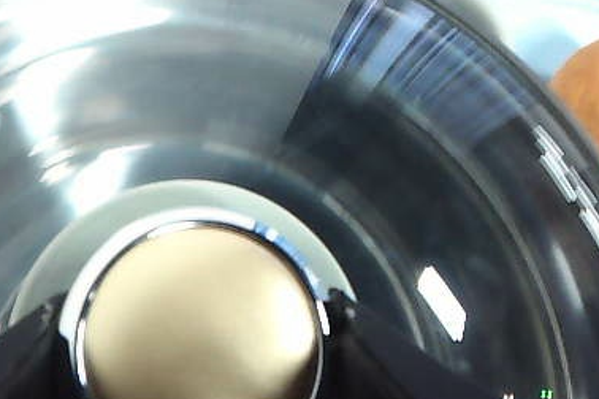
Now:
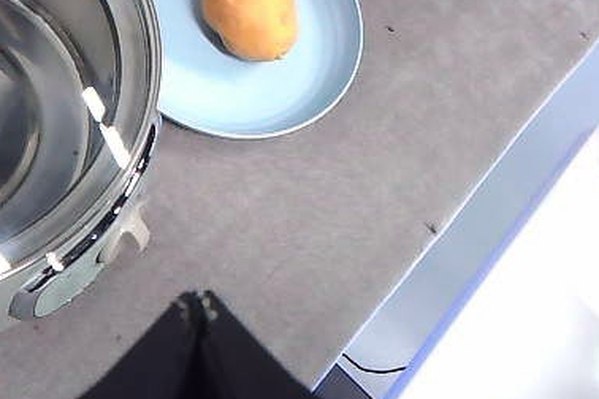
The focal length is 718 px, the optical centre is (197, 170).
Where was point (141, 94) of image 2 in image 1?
out of view
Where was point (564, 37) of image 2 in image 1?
out of view
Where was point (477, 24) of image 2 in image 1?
out of view
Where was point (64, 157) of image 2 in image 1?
out of view
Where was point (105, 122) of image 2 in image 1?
out of view
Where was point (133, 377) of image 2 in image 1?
on the gripper
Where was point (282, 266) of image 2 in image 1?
out of view
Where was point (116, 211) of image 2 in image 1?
out of view
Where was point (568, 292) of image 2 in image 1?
out of view
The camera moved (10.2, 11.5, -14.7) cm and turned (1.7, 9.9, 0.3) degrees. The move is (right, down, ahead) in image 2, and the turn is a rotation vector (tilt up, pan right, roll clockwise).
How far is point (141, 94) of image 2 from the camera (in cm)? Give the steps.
Match in image 1: out of view, so can't triangulate
Depth ≈ 34.7 cm
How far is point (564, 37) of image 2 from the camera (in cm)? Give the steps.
Match in image 1: out of view, so can't triangulate
Depth ≈ 60.2 cm
